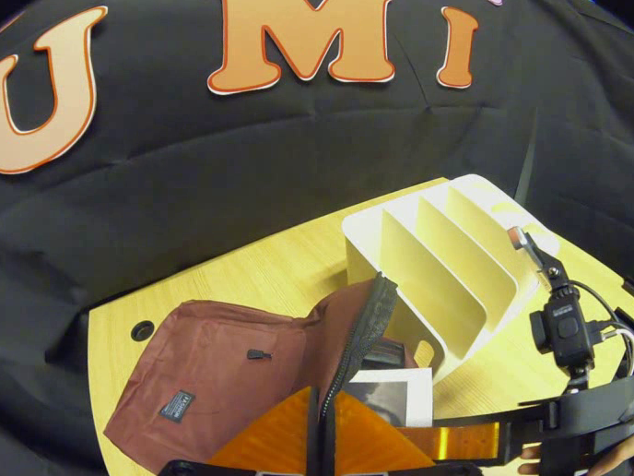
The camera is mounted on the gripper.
**Question:** Depth difference? the wooden table near (279, 279) vs. the maroon schoolbag near (205, 380). Use cm. Number only.
**Answer:** 27.6

**Question:** Depth difference? the point at (307, 254) vs. the point at (101, 436). Use cm. Number only.
**Answer:** 35.4

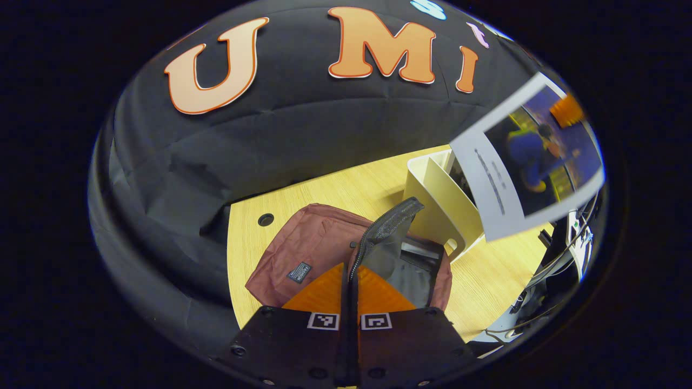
**Question:** Depth difference? the light wooden table near (303, 200) vs. the dark red schoolbag near (313, 246). Use cm. Number only.
**Answer:** 23.8

**Question:** Depth difference? the point at (409, 112) vs. the point at (468, 265). Use cm. Number only.
**Answer:** 19.0

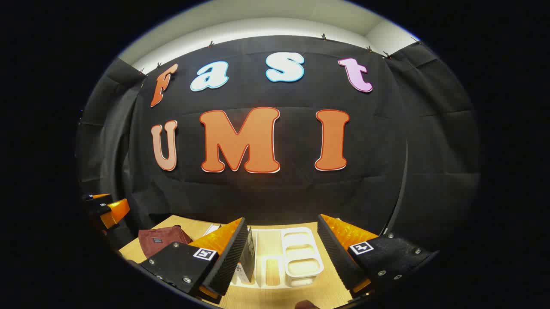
**Question:** Depth difference? the point at (374, 75) vs. the white bookshelf near (300, 253). Use cm. Number only.
**Answer:** 25.3

**Question:** Depth difference? the point at (216, 188) vs. the point at (332, 232). Use cm. Number only.
**Answer:** 54.1

